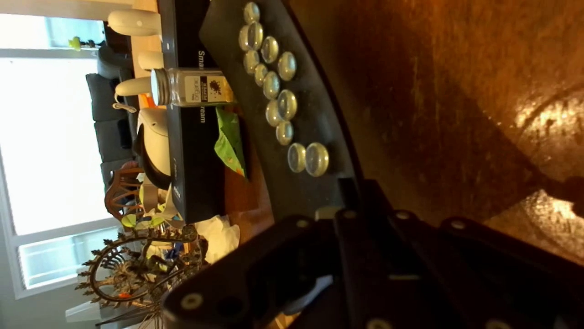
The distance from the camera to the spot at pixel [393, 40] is 22cm.
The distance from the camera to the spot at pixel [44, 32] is 460cm.
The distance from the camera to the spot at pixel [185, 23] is 43cm.
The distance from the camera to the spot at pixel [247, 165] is 46cm.
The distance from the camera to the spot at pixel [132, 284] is 55cm.
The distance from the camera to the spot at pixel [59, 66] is 467cm.
